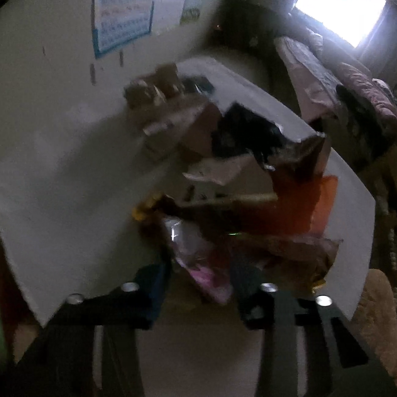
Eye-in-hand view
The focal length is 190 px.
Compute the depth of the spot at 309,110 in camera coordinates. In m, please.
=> 0.457 meters from the camera.
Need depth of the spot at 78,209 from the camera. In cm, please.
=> About 16.7 centimeters.
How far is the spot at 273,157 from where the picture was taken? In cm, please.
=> Roughly 15.1 centimeters.
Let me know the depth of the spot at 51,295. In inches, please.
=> It's roughly 4.8 inches from the lens.
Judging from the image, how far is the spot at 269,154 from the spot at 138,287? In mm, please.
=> Roughly 144 millimeters.
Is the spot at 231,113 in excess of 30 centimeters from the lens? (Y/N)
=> N.
